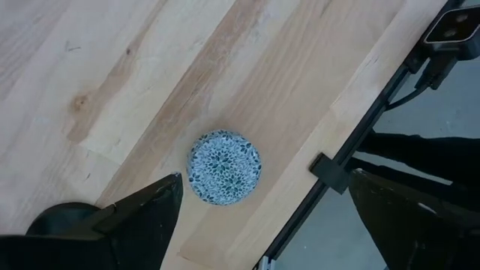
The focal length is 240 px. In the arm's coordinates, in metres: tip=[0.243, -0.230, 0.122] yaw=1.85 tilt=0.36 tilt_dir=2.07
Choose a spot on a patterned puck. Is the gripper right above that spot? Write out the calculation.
Patterned puck: at (223, 166)
Where the gripper would land: (213, 130)
Error right in the picture ≈ 0.005 m
Error up in the picture ≈ -0.029 m
Picture right, in the arm's axes = (cos(yaw), sin(yaw)) = (cos(1.85), sin(1.85)) = (-0.276, 0.961)
Picture up, in the arm's axes = (-sin(yaw), cos(yaw)) = (-0.961, -0.276)
Move = error right × picture right + error up × picture up = 0.005 × (-0.276, 0.961) + (-0.029) × (-0.961, -0.276) = (0.026, 0.013) m
Target = tip + move = (0.243, -0.230) + (0.026, 0.013) = (0.269, -0.217) m
Distance to move = √(0.026² + 0.013²) = 0.029 m
Lined up (within 0.02 m)? 0.029 ≥ 0.02, so no
